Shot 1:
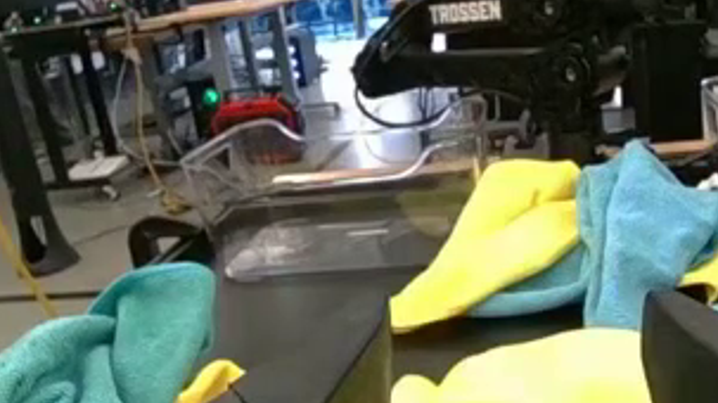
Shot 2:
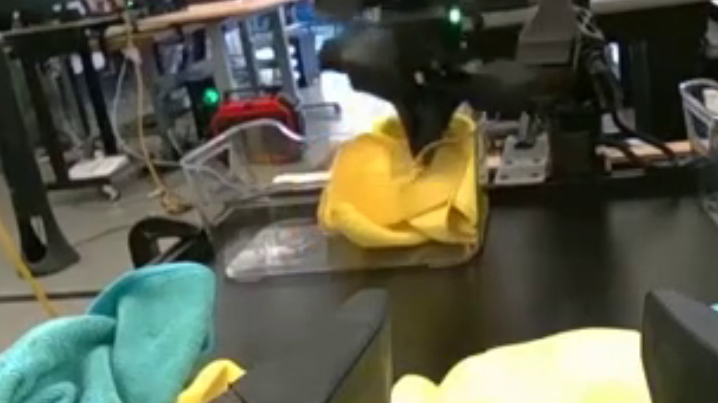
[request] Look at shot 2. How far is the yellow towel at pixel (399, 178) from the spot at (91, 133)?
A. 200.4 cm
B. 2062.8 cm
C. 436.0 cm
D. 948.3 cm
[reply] C.
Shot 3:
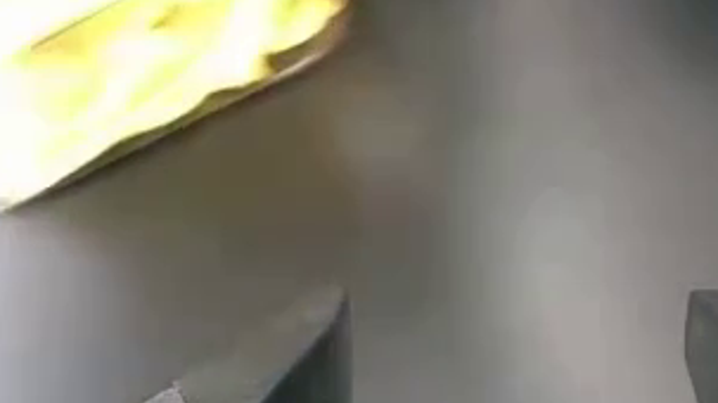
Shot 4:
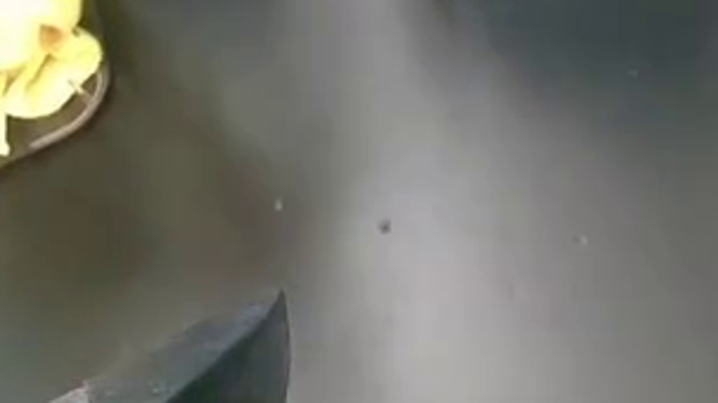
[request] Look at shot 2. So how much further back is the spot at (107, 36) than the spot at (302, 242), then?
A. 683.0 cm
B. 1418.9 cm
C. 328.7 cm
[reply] C.
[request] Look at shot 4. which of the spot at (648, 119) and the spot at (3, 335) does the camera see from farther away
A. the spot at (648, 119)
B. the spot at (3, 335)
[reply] B.
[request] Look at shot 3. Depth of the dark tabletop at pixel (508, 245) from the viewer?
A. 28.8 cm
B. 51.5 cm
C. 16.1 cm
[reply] A.
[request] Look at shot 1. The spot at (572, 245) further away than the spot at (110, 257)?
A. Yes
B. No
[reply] B.
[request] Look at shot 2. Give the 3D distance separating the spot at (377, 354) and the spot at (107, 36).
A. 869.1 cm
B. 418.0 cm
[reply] B.
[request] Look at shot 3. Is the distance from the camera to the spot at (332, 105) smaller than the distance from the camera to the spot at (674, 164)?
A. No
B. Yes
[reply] A.
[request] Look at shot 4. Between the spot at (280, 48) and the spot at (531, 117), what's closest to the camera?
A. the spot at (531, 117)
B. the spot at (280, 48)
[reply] A.
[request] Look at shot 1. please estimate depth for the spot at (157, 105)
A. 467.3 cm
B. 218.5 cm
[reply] A.
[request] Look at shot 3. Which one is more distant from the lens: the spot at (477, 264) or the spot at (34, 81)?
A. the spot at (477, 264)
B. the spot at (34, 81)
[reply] B.
